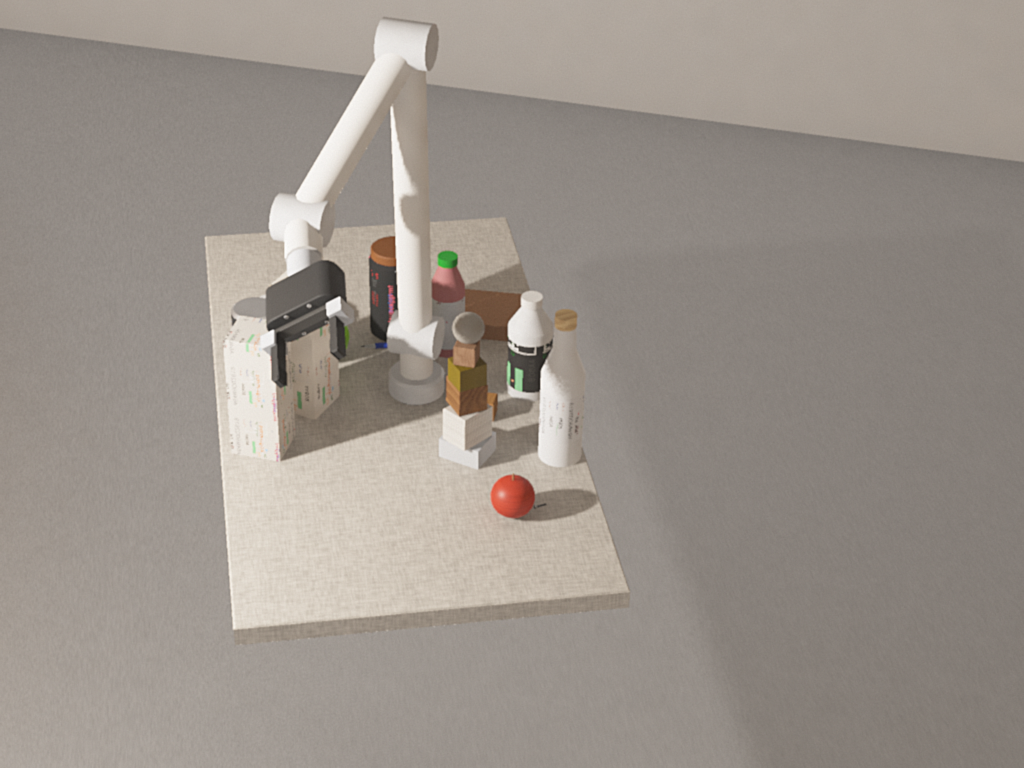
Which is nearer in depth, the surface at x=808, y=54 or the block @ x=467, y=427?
the block @ x=467, y=427
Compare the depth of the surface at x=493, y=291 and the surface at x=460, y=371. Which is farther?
the surface at x=493, y=291
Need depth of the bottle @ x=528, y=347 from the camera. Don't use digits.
two hundred seventy-five centimetres
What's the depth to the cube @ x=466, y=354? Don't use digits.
two hundred fifty-eight centimetres
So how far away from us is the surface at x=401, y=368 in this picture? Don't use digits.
two hundred seventy-eight centimetres
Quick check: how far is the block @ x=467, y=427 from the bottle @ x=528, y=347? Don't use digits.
nineteen centimetres
